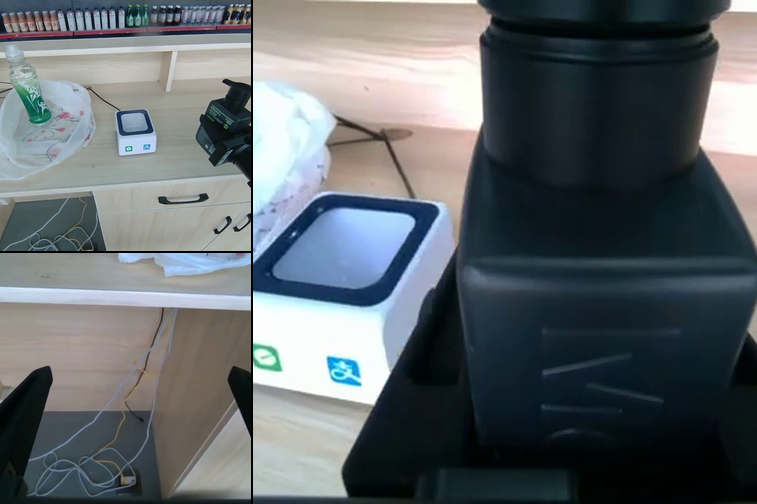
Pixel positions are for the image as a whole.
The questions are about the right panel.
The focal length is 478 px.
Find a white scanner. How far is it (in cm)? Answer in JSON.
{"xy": [333, 314], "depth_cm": 23.2}
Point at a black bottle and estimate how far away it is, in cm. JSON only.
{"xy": [602, 304], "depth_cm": 5.7}
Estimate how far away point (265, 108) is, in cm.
49.5
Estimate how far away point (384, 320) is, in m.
0.23
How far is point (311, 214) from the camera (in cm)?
30.3
